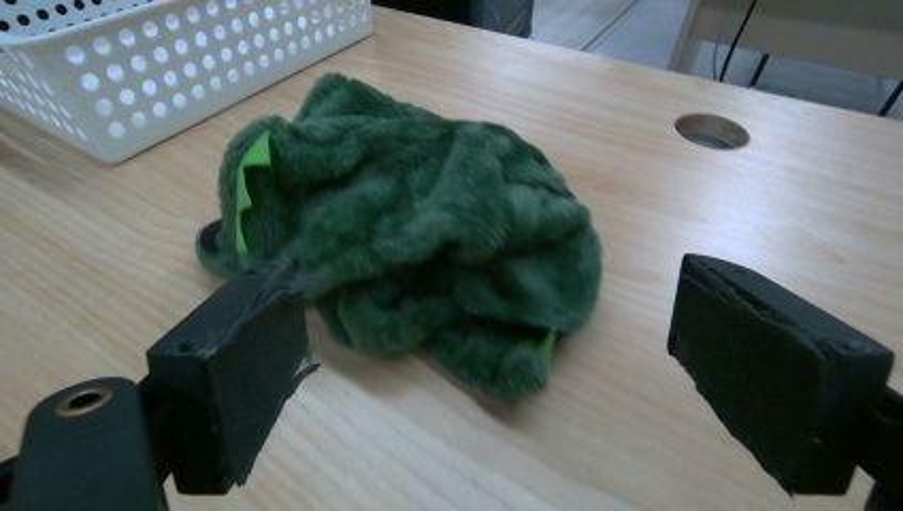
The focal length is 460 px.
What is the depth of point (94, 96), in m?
0.267
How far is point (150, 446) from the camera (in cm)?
5.5
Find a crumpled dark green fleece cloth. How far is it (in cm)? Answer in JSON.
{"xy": [414, 241], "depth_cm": 18.2}
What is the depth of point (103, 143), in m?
0.282
